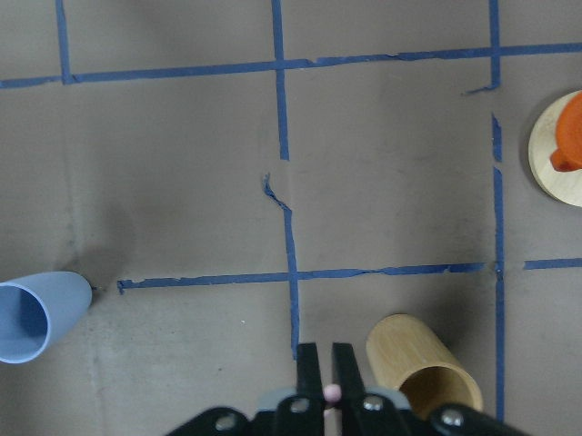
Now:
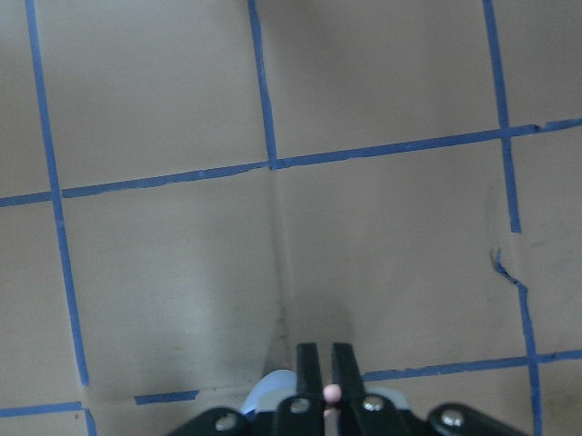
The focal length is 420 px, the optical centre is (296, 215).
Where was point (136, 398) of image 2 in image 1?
out of view
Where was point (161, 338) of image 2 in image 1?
out of view
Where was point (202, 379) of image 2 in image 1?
out of view
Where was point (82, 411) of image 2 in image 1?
out of view
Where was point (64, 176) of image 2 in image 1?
out of view
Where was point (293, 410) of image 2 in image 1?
on the gripper
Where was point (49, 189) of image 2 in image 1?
out of view
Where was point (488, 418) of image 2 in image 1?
on the gripper
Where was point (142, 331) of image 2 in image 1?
out of view
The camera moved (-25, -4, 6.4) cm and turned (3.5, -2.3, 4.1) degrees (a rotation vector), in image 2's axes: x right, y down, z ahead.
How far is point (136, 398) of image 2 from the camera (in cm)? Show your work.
In image 1: out of view, so can't triangulate
Depth by eye ≈ 44.7 cm
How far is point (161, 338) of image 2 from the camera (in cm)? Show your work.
In image 1: out of view, so can't triangulate
Depth by eye ≈ 44.2 cm
